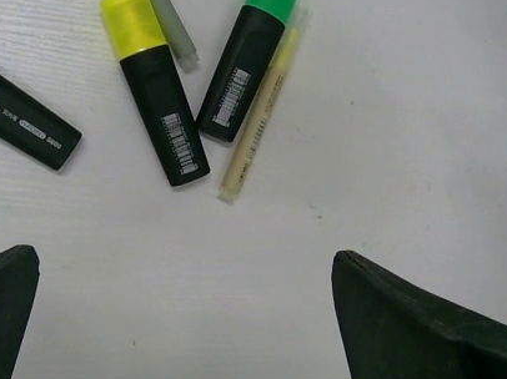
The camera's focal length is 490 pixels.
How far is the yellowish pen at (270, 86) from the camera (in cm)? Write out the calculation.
Physical span ≈ 12.3 cm
Edge pixels: (225, 201), (302, 9)
Span in the image = √((302 - 225)² + (201 - 9)²) = 207 px
Distance = focal length · physical span / span in the image = 490 · 12.3 / 207 = 29.1 cm
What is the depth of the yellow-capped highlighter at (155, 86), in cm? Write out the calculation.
Physical span ≈ 2.6 cm
Edge pixels: (134, 95), (179, 77)
Span in the image = √((179 - 134)² + (95 - 77)²) = 48 px
Distance = focal length · physical span / span in the image = 490 · 2.6 / 48 = 26.5 cm
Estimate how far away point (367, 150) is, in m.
0.302
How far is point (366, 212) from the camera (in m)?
0.303
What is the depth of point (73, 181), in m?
0.259
